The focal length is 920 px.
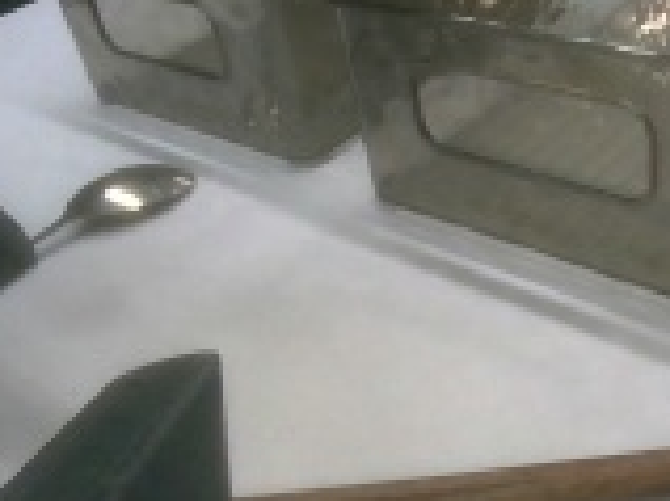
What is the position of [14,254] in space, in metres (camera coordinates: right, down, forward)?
(-0.087, 0.002, 0.266)

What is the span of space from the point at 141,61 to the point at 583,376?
0.825ft

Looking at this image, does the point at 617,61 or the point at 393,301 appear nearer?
the point at 617,61

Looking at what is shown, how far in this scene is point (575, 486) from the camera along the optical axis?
21.1 centimetres

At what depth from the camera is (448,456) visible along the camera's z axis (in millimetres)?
235

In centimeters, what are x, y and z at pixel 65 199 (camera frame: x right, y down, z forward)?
(-10.7, -1.9, 38.9)

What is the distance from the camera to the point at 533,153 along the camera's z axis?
0.277 meters

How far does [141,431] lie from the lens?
8.0cm

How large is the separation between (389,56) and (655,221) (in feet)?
0.321

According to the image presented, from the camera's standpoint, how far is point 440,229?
31.8 cm

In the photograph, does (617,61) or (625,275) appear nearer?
(617,61)

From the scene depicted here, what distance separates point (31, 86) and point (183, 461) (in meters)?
0.438

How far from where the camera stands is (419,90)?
11.51 inches

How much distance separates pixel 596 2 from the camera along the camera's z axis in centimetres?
43.2

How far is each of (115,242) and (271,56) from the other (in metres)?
0.090

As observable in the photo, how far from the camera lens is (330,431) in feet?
0.825

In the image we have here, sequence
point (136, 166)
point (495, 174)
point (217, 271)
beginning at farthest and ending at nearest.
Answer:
point (136, 166) → point (217, 271) → point (495, 174)

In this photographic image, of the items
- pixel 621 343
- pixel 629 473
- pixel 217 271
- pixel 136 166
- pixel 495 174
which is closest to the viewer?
pixel 629 473

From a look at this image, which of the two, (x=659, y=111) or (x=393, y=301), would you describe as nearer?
(x=659, y=111)

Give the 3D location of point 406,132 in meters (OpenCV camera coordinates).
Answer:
(0.025, -0.038, 0.308)

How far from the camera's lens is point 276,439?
0.254 metres

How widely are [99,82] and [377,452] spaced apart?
274 mm
